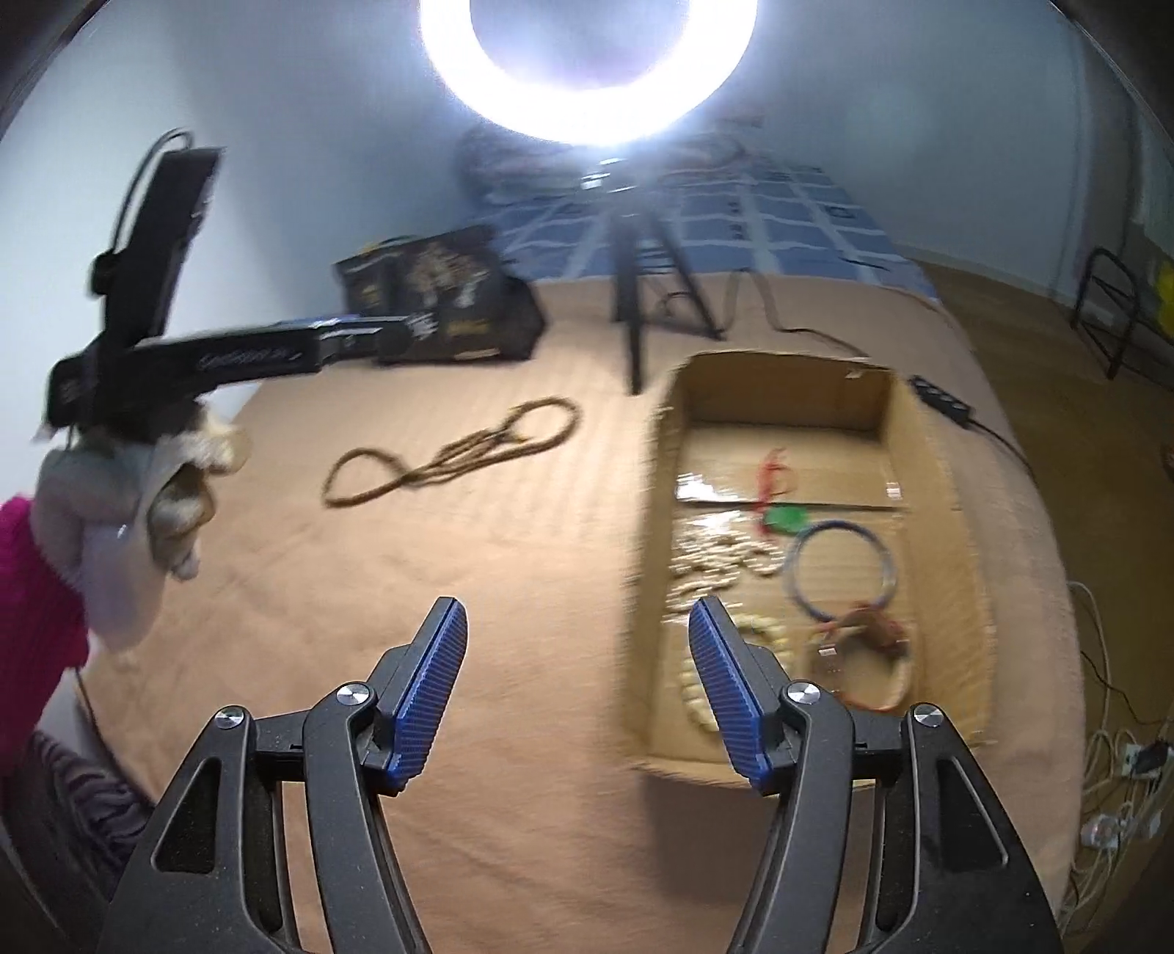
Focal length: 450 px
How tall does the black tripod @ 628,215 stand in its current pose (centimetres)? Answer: 15.8 cm.
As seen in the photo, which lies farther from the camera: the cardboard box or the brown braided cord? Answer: The brown braided cord.
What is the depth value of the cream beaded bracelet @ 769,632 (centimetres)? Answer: 21.7 cm.
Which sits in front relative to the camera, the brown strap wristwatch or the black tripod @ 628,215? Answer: The brown strap wristwatch.
